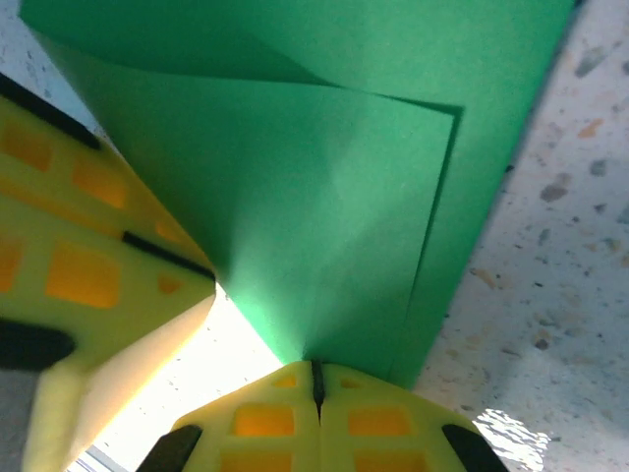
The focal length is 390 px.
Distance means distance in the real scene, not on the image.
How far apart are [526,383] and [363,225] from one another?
0.138 feet

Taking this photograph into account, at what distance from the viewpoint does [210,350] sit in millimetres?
109

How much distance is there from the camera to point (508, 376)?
71 millimetres

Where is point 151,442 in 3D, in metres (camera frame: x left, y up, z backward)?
(0.068, -0.083, -0.157)

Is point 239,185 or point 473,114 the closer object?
point 473,114

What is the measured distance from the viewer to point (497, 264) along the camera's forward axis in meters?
0.063

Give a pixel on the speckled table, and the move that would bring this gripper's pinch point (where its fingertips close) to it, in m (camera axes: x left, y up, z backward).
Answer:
(560,256), offset (-0.036, 0.032, 0.035)

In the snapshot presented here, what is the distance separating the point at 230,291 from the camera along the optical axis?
0.090 m

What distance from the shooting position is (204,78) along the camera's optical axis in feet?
0.222

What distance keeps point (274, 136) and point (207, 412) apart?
49mm

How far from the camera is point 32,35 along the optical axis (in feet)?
0.283

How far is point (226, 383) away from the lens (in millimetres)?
113

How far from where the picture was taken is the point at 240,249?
0.082 metres

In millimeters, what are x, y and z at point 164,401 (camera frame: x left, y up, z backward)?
(54, -57, -136)

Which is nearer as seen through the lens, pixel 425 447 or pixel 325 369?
pixel 425 447

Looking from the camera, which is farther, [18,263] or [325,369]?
[325,369]
